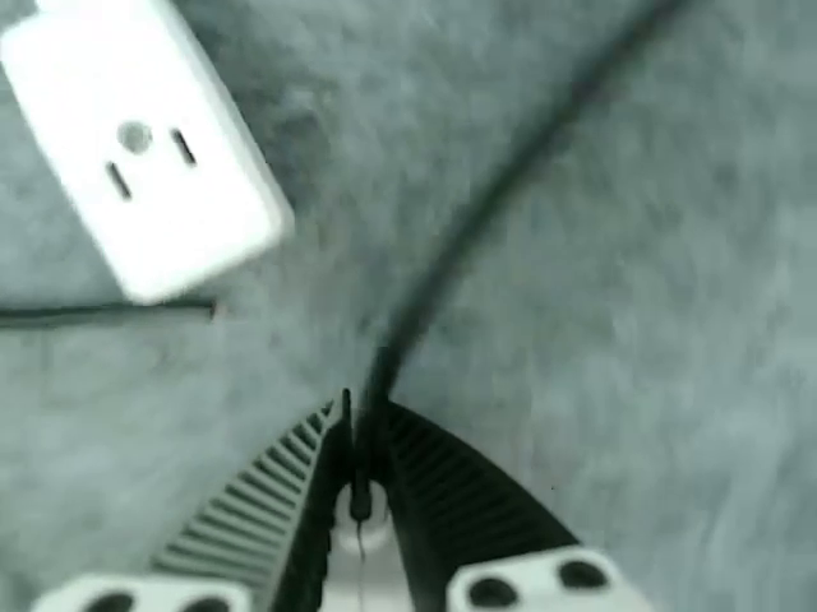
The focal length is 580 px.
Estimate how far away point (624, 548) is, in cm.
14.3
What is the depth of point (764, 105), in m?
0.110
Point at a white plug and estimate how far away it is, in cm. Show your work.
Location: (143, 134)
Edge pixels: (58, 176), (224, 85)
Span in the image = √((224 − 58)² + (176 − 85)²) = 189 px
Real span ≈ 2.9 cm
Depth = focal length × real span ÷ span in the image = 580 × 2.9 ÷ 189 = 8.9 cm
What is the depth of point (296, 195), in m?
0.112
